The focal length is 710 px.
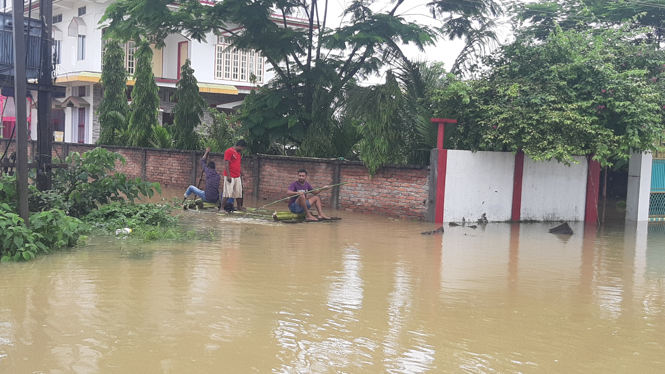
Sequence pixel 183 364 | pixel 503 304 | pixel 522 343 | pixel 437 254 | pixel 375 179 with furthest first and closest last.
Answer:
pixel 375 179 → pixel 437 254 → pixel 503 304 → pixel 522 343 → pixel 183 364

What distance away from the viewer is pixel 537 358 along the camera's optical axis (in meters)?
5.72

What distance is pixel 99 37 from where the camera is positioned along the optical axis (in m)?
30.1

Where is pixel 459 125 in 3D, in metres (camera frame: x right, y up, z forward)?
(2.88, 1.40, 16.19)

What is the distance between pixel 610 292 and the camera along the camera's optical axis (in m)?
8.64

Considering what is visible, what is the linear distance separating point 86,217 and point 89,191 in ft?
1.63

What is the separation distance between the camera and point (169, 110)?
32.7 metres

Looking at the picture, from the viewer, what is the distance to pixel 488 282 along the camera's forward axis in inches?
353

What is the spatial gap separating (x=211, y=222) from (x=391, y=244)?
4001 millimetres

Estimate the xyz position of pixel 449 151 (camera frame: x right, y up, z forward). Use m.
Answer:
(2.56, 0.77, 15.60)

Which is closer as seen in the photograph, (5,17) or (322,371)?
(322,371)

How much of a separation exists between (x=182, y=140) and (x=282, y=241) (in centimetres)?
1320

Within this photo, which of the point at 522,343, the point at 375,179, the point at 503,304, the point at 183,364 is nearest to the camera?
the point at 183,364

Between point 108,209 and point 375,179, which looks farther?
point 375,179

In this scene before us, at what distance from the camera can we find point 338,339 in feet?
19.9

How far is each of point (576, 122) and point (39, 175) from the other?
34.7 ft

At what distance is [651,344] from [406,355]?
2256mm

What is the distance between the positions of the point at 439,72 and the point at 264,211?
550 cm

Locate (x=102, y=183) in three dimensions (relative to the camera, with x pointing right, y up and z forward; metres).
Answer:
(-4.30, 0.06, 12.96)

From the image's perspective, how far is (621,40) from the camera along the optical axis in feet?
58.5

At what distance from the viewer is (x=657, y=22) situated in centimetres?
2219

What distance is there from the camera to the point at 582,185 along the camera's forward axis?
58.0 feet
